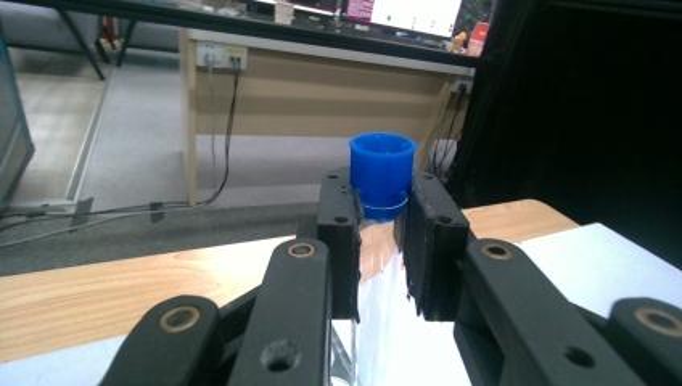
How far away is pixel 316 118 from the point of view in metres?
1.55

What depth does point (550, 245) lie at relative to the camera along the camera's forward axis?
451 mm

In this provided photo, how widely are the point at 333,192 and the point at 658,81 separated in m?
1.27

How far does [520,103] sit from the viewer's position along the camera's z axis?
133.2cm

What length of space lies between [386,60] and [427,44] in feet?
2.15

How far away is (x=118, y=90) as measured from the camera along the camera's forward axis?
8.449 ft

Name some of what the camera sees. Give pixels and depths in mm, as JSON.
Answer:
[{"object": "blue-capped tube", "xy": [383, 172], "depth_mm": 97}]

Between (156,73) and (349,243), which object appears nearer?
(349,243)

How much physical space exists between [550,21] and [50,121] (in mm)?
2488

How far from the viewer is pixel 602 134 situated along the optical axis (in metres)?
1.09

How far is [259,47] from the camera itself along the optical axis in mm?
1276

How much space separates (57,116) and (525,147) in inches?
97.42

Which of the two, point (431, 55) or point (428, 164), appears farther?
point (428, 164)

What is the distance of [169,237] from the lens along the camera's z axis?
1.32 meters

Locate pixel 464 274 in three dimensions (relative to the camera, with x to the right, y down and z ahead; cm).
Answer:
(2.7, 1.8, 7.6)

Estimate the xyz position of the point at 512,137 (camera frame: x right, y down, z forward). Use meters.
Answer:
(0.677, -0.219, 1.371)

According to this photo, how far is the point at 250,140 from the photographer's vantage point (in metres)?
2.23

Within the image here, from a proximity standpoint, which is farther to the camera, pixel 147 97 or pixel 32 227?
pixel 147 97
